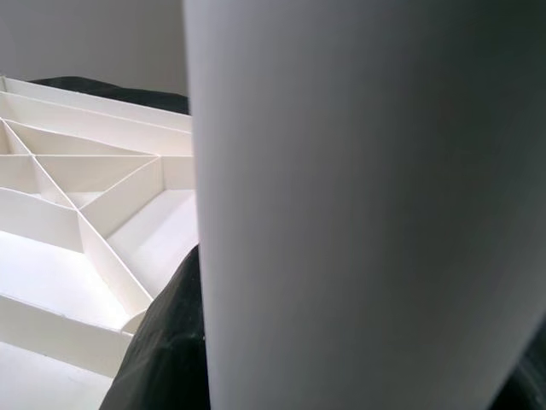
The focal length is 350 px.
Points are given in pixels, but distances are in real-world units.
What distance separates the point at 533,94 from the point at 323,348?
0.051 meters

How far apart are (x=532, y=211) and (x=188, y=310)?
0.062m

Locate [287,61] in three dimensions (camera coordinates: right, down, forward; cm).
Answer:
(0.2, -2.0, 4.9)

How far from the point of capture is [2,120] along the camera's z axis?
10.86 inches

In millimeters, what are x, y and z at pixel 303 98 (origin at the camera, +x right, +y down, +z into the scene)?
(4, -15, 50)

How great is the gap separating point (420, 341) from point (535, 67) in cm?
4.6

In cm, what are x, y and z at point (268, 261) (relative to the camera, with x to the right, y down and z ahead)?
(-0.1, 1.0, 5.8)

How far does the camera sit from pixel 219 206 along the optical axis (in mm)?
64

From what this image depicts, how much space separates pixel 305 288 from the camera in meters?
0.058

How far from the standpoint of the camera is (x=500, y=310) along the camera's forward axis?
6.1 centimetres

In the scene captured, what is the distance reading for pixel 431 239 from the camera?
5.3 centimetres

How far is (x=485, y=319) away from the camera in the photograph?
0.061m

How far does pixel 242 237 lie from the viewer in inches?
2.38

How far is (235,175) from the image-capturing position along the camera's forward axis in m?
0.059

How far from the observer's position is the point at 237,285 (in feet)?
0.206

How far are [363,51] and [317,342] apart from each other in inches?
1.88

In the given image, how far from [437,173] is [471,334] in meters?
0.032
